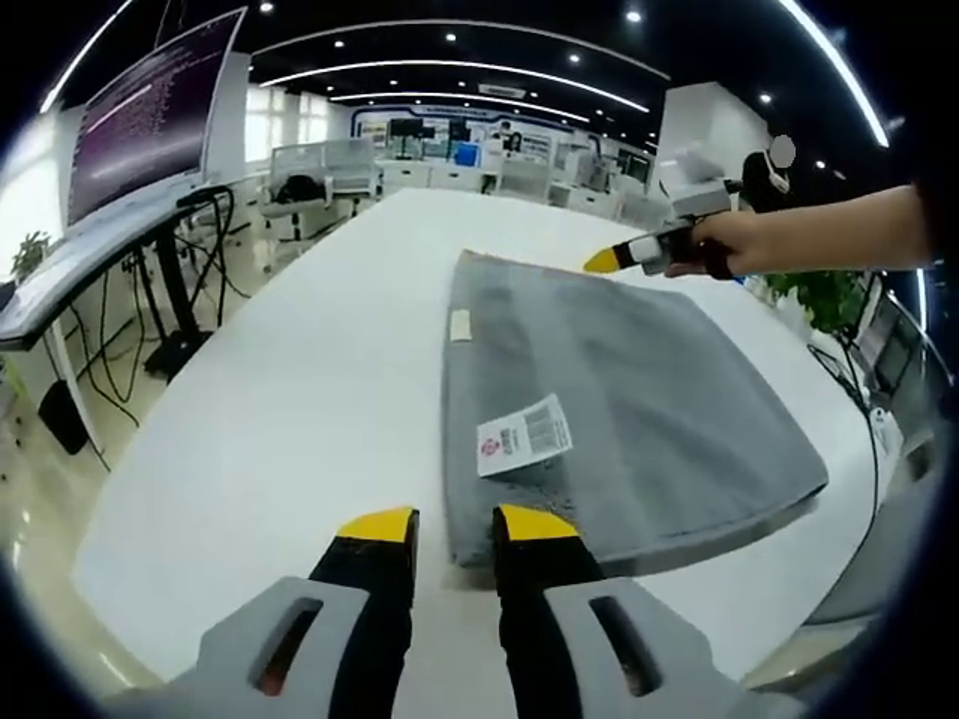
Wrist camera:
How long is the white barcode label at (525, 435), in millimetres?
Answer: 47 mm
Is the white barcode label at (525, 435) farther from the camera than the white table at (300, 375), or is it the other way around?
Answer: The white table
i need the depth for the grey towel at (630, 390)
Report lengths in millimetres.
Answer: 219 mm
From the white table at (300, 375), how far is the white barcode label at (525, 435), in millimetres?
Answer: 149 mm
